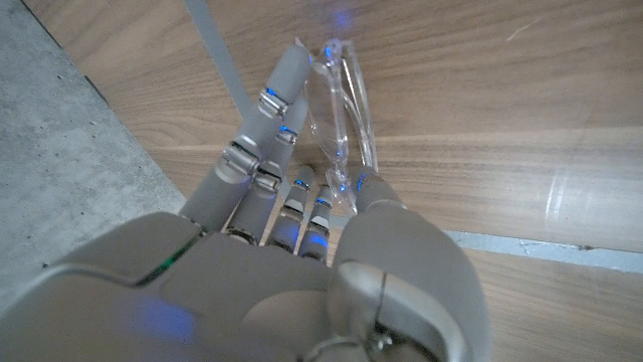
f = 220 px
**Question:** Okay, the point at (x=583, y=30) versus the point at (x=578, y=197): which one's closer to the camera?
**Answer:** point at (x=583, y=30)

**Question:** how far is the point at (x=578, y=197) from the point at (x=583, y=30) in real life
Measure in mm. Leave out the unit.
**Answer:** 79

